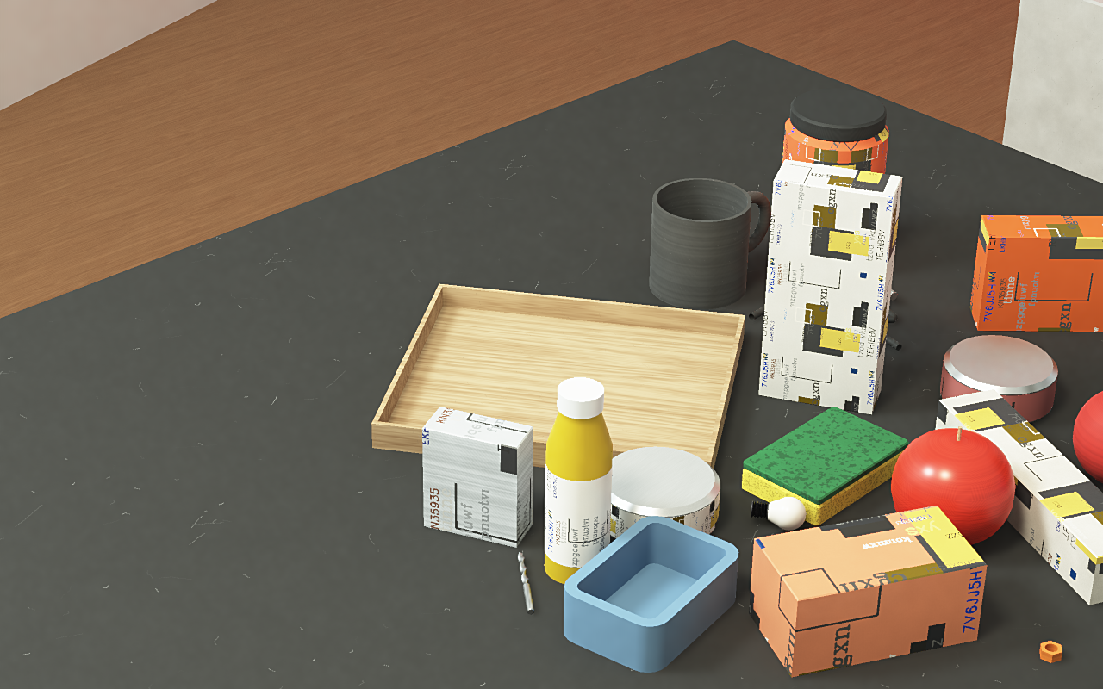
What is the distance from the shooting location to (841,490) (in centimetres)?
157.6

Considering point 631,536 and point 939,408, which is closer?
point 631,536

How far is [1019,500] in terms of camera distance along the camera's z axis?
155.9 cm

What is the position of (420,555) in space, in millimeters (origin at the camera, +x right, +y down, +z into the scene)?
(-89, 143, 1536)

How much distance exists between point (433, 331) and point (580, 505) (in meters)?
0.357

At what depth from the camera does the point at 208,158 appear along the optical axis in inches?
159.22

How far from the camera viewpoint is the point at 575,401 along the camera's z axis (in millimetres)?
1445

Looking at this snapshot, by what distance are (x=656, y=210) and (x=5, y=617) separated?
63.0 cm

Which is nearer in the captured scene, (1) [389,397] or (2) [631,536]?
(2) [631,536]

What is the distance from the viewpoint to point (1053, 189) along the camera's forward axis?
2037 millimetres

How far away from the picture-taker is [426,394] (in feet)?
5.615

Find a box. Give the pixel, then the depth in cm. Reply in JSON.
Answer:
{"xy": [829, 285], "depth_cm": 165.8}

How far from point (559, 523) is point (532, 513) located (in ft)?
0.312

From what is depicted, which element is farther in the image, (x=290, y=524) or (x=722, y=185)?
(x=722, y=185)

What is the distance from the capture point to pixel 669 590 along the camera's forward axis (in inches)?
59.06

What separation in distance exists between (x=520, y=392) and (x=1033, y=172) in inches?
24.10

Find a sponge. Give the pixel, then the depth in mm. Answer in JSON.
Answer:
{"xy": [824, 463], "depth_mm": 1596}

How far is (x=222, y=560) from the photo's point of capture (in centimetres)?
152.8

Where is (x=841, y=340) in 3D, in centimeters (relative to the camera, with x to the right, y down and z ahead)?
(21.4, -0.3, 167.7)
